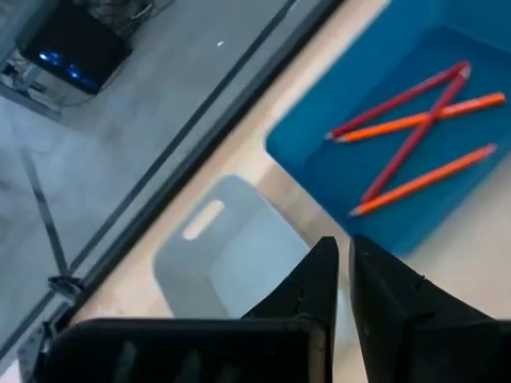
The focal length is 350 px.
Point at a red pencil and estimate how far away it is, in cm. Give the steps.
Position in the image: (457, 84)
Edges: (364, 202), (470, 67)
Span in pixels = √((470 - 364)² + (202 - 67)²) = 172 px
Real span ≈ 17.4 cm
Distance = focal length × real span / span in pixels = 350 × 17.4 / 172 = 35.4 cm
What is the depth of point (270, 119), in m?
0.466
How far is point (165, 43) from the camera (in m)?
2.372
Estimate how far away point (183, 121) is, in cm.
197.2
